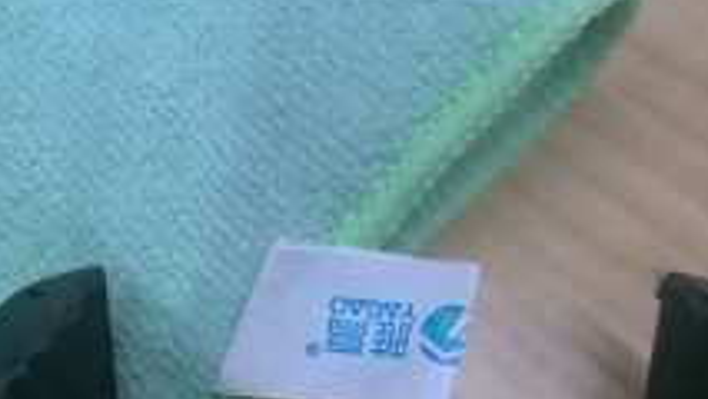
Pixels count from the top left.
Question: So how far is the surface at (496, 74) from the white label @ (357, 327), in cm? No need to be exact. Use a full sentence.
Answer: The surface at (496, 74) and the white label @ (357, 327) are 4cm apart.

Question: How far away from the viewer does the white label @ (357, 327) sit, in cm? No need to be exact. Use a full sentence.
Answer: In camera coordinates, the white label @ (357, 327) has a depth of 10cm.

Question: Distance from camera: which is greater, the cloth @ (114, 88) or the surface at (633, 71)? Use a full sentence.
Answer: Checking the cloth @ (114, 88) against the surface at (633, 71), the farther from the camera turns out to be the surface at (633, 71).

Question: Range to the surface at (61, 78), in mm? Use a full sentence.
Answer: Seen from the camera, the surface at (61, 78) lies at a depth of 104mm.

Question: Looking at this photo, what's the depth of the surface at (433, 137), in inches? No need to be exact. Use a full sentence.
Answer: The depth of the surface at (433, 137) is 4in.

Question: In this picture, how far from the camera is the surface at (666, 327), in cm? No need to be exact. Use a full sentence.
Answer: The surface at (666, 327) lies at roughly 9cm from the camera.

